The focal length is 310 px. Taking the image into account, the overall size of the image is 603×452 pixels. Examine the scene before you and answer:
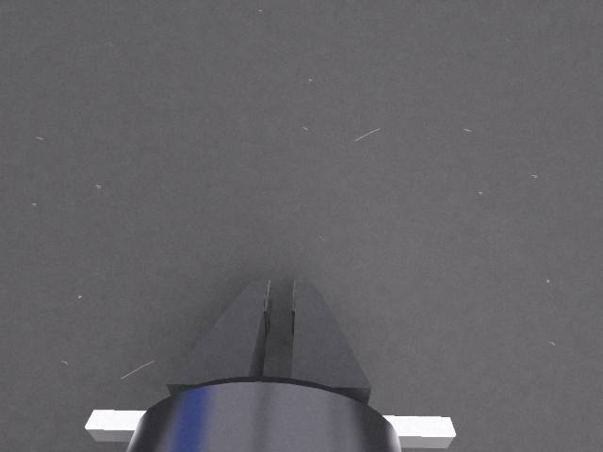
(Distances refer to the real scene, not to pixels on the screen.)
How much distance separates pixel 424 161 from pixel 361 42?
88mm

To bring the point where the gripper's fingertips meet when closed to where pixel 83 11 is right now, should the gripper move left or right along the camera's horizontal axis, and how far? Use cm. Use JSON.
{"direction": "left", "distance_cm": 13.1}

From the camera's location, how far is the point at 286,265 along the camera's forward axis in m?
0.170

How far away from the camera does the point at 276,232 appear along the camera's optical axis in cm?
17.4

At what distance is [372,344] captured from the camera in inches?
6.43

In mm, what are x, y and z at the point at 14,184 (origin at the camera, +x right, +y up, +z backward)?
(-162, 24, -176)

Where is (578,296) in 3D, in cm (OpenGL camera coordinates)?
(15.3, -3.9, -17.1)

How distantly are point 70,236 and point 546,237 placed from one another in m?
0.267

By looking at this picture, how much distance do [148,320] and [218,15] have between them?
19.2 cm

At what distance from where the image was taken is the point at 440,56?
0.652 ft

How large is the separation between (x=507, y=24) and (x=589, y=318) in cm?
18.8

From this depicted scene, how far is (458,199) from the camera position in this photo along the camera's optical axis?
18.0cm

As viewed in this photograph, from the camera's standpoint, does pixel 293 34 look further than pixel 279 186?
Yes

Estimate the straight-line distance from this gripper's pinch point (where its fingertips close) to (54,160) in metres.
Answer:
0.154

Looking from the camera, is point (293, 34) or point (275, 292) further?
point (293, 34)

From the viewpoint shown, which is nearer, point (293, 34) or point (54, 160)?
point (54, 160)

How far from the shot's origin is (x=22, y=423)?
152 mm

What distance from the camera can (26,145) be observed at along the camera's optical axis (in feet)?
0.592

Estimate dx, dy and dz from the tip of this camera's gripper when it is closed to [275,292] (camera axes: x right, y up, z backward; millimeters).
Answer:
(-5, -3, -17)

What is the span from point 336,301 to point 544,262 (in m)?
0.119

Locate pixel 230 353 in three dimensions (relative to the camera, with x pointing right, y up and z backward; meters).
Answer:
(-0.024, -0.043, -0.105)

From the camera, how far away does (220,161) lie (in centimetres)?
18.1

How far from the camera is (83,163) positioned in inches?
7.05

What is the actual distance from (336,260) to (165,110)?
136 mm
